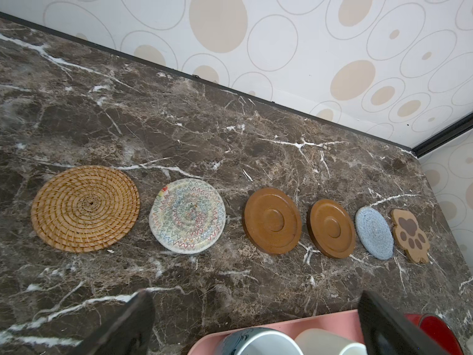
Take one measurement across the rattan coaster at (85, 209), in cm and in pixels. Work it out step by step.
Actual size ≈ 10.4 cm
Opposite edges: (85, 166), (85, 252)
Size in the image = 252 - 166 = 86 px
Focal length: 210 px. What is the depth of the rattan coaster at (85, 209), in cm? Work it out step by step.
Depth = focal length · actual size / size in the image = 210 · 10.4 / 86 = 25.4 cm
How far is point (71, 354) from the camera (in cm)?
6.0
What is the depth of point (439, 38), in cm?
43.9
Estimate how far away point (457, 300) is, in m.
0.482
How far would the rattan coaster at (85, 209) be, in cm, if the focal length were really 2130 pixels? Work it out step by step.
Depth = focal length · actual size / size in the image = 2130 · 10.4 / 86 = 257.6 cm
